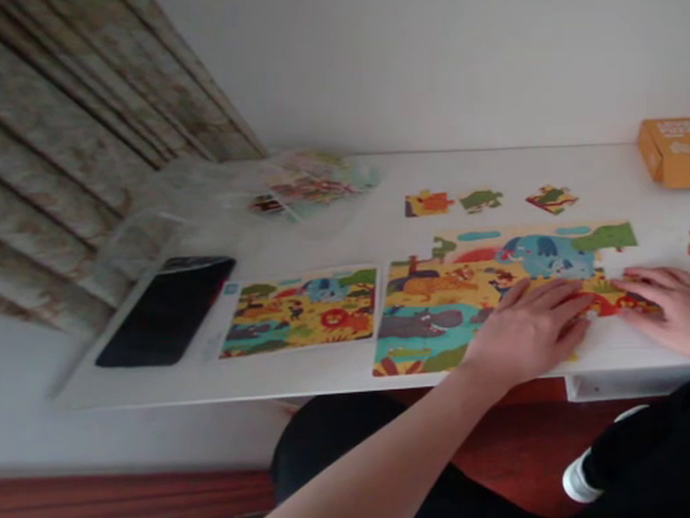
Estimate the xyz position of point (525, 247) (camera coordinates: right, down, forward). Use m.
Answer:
(0.213, -0.013, 0.511)

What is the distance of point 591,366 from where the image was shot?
0.395 m

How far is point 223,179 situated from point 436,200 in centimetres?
27.2

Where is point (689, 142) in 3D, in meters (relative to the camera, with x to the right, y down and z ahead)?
(0.452, -0.210, 0.450)

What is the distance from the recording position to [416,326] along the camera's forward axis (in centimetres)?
49.7

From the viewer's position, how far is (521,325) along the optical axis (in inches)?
15.78

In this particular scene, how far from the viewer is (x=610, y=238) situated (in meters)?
0.472

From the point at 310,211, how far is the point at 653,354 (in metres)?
0.500

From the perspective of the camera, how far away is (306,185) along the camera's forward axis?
66.5 centimetres

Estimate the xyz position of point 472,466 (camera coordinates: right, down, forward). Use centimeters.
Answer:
(28.2, 62.5, 102.2)

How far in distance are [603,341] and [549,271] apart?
12.2cm

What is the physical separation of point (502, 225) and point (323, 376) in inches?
11.68

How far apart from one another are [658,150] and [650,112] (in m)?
0.129

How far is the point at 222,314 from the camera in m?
0.605

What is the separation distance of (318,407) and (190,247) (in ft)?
1.121

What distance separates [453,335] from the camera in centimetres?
47.5

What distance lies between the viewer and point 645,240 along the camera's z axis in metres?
0.452

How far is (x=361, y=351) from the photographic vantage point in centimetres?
50.5
